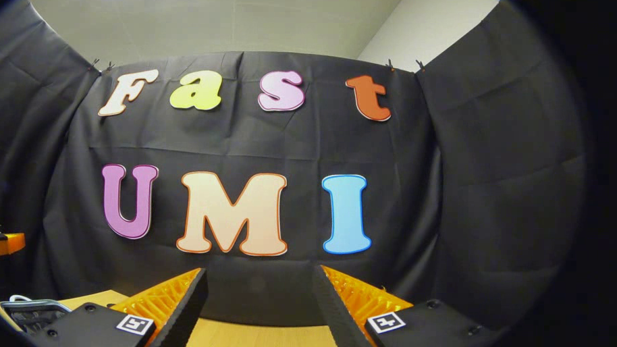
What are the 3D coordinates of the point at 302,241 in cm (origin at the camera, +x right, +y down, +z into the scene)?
(-1.2, 25.5, 68.9)

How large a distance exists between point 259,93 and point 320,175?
47.0 centimetres

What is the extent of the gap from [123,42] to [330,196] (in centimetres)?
291.3

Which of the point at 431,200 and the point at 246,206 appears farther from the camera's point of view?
the point at 431,200

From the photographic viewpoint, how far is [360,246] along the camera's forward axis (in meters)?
0.718

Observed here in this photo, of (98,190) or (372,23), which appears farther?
(372,23)

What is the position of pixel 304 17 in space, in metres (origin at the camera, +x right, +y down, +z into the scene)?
(0.079, -1.820, 1.698)

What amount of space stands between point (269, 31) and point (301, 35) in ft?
1.198

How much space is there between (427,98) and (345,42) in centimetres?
171.6

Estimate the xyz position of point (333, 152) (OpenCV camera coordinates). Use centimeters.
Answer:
(9.6, -9.1, 82.1)

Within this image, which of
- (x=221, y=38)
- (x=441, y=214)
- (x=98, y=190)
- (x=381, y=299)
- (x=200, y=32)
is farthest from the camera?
(x=221, y=38)

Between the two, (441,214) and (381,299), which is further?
(441,214)

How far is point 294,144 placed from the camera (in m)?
0.801

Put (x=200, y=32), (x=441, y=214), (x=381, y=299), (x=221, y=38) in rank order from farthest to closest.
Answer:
(x=221, y=38), (x=200, y=32), (x=441, y=214), (x=381, y=299)

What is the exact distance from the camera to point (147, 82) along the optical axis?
76.0 cm

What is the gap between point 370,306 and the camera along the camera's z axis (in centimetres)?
9.5

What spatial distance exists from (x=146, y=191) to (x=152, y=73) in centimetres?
73.3

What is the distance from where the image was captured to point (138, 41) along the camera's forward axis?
1447 millimetres

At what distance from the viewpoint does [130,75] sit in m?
0.755

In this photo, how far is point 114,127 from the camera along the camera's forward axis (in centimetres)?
63.6

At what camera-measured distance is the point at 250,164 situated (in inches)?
28.97

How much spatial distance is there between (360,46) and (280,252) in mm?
2652

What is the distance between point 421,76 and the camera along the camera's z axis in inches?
40.08
